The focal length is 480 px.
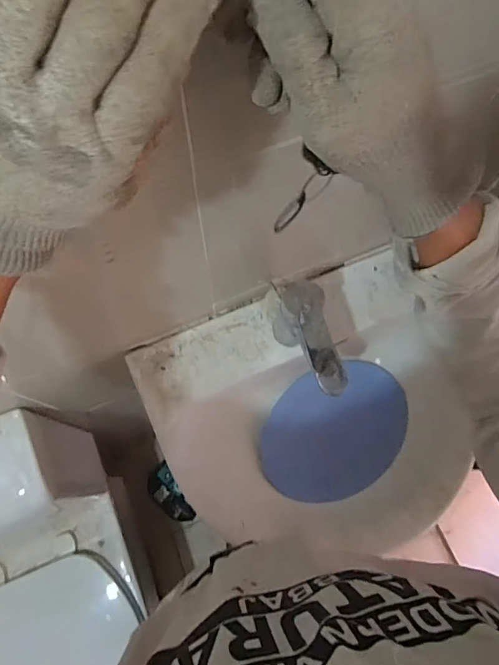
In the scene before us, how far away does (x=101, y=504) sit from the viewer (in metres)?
1.002

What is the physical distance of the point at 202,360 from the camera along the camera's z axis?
68.3cm

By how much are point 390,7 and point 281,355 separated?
20.62 inches

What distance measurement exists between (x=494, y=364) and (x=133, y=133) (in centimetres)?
28.1

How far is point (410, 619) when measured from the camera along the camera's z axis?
0.268 meters

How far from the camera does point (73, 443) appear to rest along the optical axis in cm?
100.2

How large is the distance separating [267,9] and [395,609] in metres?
0.321

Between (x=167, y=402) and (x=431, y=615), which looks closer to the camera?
(x=431, y=615)

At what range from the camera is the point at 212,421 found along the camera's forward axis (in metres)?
0.676

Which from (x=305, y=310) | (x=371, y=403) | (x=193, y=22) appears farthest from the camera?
(x=371, y=403)

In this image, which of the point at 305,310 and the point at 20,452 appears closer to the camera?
the point at 305,310

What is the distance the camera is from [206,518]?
25.10 inches

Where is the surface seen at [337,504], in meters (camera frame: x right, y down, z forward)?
(0.128, 0.250, 0.690)

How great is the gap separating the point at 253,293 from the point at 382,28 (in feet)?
1.670

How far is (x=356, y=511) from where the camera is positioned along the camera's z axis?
66.5cm

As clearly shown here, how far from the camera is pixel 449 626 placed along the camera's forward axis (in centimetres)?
25.7

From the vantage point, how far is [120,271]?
0.684 meters

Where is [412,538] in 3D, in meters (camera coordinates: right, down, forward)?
(0.198, 0.250, 0.577)

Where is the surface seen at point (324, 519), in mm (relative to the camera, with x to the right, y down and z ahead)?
(102, 258, 653)

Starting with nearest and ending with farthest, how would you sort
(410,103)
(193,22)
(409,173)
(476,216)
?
(193,22) < (410,103) < (409,173) < (476,216)

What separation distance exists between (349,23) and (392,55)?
0.076 ft

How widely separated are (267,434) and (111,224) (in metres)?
0.405

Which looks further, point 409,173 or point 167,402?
point 167,402
